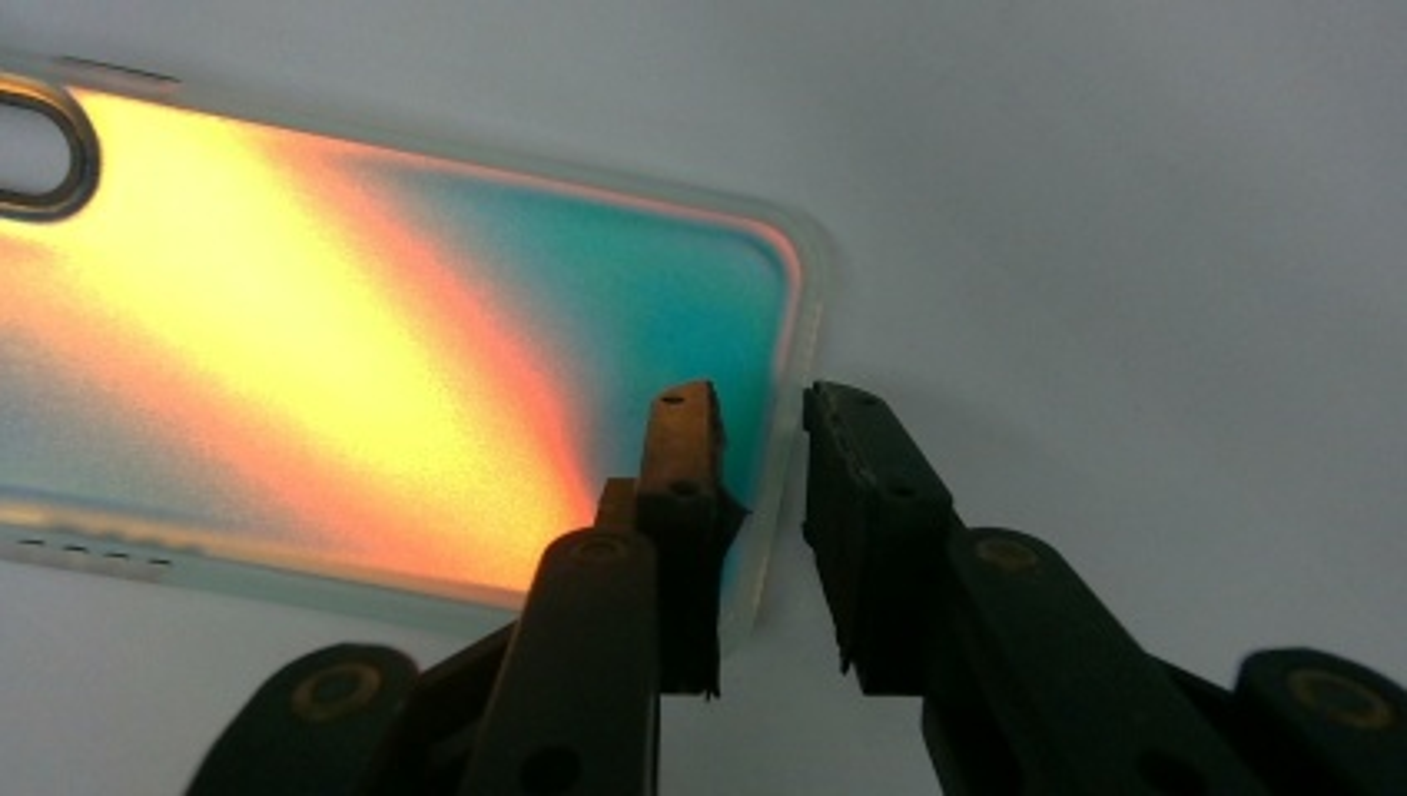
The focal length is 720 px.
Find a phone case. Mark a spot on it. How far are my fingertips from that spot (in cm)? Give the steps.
Where the fingertips would meet: pixel (759, 438), depth: about 11.2 cm
Phone case: pixel (350, 333), depth: about 11.3 cm
Forward = object depth - fingertip depth = 11.3 - 11.2 = 0.1 cm
Right of the fingertips: about -6.4 cm
Down from the fingertips: about -1.7 cm
Straight-line distance = sqrt(forward^2 + right^2 + down^2) = sqrt(0.1^2 + (-6.4)^2 + (-1.7)^2) = 6.6 cm
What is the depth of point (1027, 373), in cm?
11.6
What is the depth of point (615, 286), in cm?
11.3
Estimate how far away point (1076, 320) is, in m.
0.115
